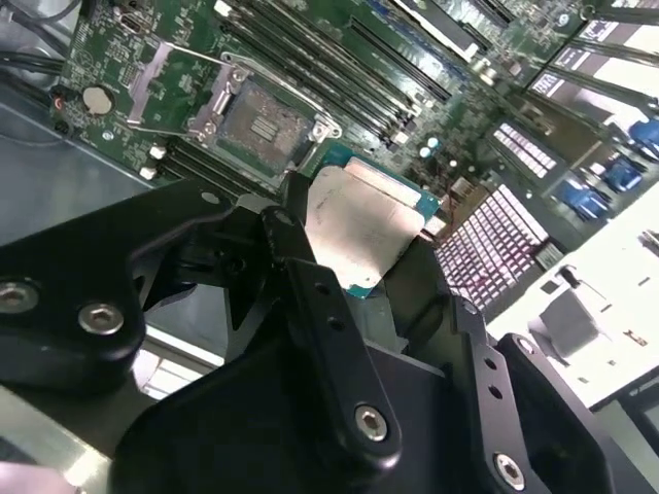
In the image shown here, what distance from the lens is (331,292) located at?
0.294 feet

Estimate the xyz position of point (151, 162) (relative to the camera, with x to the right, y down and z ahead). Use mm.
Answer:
(-136, -63, 313)

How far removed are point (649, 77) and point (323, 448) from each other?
1.149 ft

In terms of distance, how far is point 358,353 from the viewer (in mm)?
76

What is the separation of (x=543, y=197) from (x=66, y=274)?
0.758 ft

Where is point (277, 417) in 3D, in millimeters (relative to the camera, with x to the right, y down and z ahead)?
(-8, 29, 67)

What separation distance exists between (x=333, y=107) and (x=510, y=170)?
13.8 cm

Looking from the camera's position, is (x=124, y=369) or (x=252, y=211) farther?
(x=252, y=211)

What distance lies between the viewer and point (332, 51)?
0.937ft

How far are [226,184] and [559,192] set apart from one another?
24.3 cm

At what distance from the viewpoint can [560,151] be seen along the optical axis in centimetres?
23.0

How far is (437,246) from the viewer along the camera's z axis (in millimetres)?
332

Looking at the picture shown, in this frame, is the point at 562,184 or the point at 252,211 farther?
the point at 562,184

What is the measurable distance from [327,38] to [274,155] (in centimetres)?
9.4

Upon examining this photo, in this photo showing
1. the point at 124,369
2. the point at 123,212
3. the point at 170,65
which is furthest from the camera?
the point at 170,65

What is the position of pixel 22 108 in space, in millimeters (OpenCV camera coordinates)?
(-233, -103, 307)

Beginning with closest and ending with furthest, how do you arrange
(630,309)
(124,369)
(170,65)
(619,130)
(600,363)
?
(124,369) < (619,130) < (170,65) < (630,309) < (600,363)

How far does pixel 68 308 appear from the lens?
6.2 centimetres

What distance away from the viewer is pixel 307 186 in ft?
0.458

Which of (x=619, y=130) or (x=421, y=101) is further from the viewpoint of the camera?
(x=421, y=101)

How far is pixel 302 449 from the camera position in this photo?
0.210 ft

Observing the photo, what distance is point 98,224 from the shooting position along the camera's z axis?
81 mm
